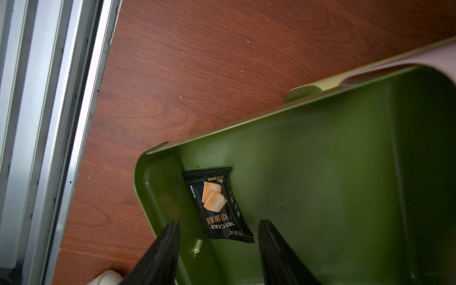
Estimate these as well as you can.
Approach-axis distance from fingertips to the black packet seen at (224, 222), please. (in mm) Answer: 52 millimetres.
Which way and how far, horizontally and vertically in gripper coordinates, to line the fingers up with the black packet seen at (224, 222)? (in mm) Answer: 2 millimetres right; 58 millimetres down.
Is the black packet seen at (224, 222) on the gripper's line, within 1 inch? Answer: No.
